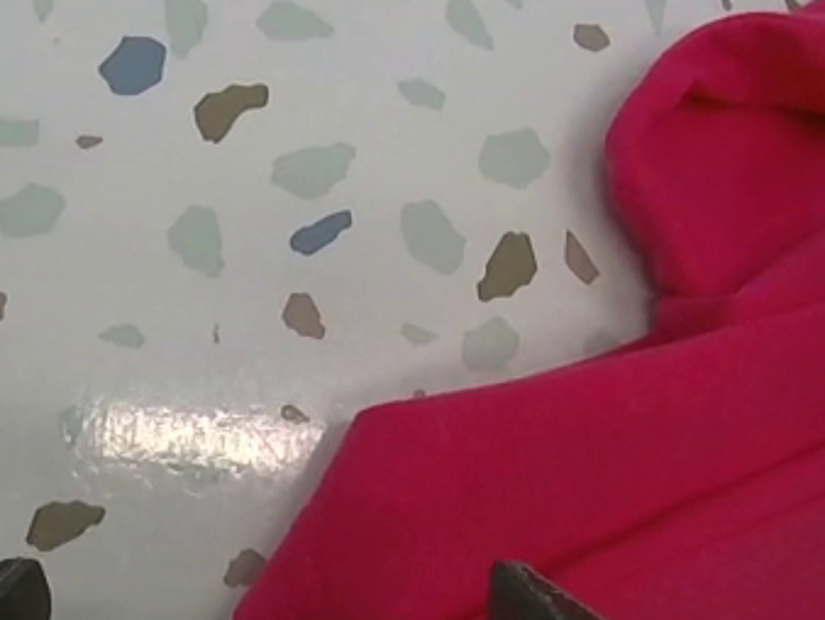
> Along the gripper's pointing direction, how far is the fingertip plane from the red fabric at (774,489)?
4.3 centimeters along the approach axis.
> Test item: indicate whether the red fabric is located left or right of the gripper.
The red fabric? right.
